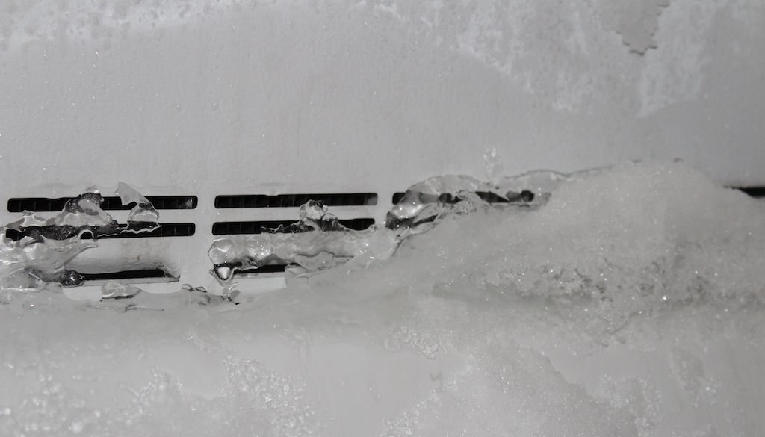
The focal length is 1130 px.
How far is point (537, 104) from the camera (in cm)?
32.2
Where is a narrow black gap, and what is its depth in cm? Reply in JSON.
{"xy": [105, 205], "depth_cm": 29.2}
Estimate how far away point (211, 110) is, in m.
0.297
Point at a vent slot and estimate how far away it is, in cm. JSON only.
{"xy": [123, 231], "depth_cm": 29.5}
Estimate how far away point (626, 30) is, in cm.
32.4
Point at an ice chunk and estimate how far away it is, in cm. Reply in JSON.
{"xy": [299, 245], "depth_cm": 30.7}
